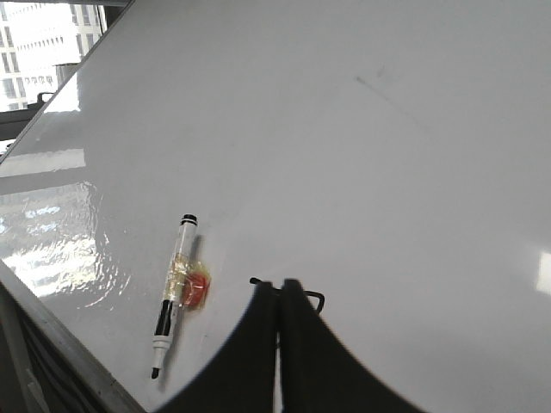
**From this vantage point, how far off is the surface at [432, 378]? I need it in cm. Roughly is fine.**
24

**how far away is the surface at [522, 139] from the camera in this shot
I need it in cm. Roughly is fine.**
28

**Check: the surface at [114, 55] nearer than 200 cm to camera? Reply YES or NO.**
YES.

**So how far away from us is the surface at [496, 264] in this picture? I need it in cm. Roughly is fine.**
25

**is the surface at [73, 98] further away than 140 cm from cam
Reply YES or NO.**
NO.

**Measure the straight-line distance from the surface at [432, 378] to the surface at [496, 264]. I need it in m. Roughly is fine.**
0.08

